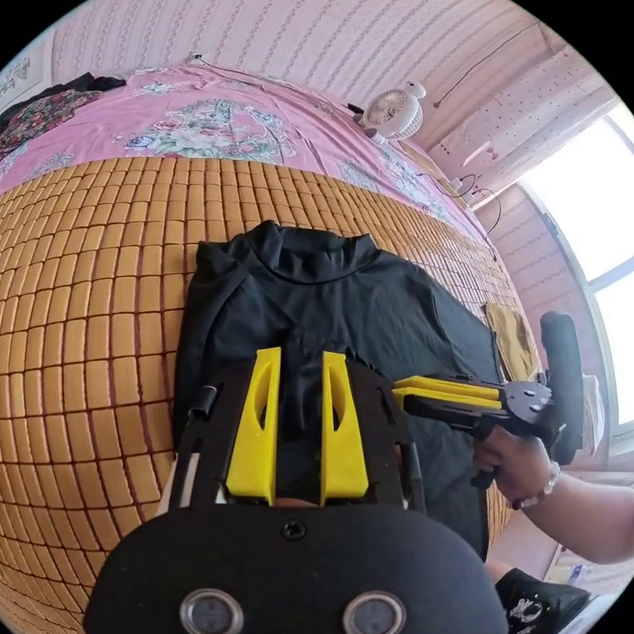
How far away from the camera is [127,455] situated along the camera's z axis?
0.110 meters

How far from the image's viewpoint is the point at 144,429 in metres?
0.125

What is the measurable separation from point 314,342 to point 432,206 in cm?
63.6

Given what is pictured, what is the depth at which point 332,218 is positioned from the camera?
331 millimetres

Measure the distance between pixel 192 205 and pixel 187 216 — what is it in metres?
0.022

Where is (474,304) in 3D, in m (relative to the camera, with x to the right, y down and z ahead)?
(0.363, -0.040, 0.462)

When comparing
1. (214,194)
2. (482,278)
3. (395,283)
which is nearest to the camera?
(214,194)

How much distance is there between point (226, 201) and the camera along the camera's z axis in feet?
0.840

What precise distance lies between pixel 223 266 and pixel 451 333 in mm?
347

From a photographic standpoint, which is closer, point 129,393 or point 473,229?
point 129,393

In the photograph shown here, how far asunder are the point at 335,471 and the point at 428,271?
0.421 m

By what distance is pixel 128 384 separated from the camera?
0.133 meters

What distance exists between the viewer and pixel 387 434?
0.072 meters

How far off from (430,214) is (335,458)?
2.199 feet

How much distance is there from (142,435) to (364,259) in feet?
0.997

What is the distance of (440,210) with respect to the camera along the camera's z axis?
2.098 ft

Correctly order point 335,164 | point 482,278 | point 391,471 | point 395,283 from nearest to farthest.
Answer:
1. point 391,471
2. point 395,283
3. point 335,164
4. point 482,278

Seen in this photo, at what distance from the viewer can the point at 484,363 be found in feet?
1.226

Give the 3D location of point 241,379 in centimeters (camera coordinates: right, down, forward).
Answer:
(-3.3, 2.7, 9.2)

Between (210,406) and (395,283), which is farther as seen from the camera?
(395,283)

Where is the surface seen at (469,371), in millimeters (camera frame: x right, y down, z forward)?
(255, 81, 326)

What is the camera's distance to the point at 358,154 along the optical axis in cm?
52.3

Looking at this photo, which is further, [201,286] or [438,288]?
[438,288]
